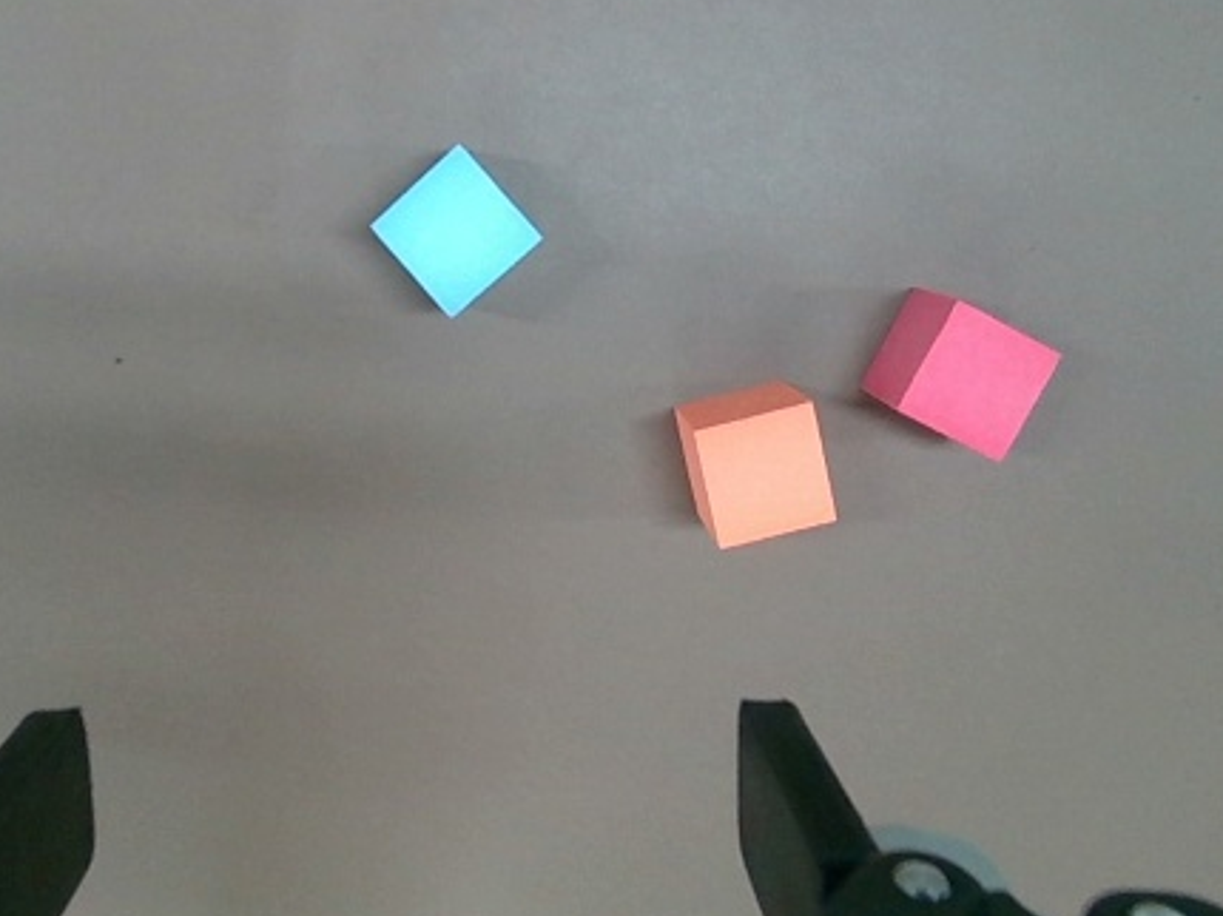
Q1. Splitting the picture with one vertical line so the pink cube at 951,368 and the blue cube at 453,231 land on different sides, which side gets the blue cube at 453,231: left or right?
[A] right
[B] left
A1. [B] left

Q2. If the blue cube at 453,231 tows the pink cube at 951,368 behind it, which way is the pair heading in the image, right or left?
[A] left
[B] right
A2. [A] left

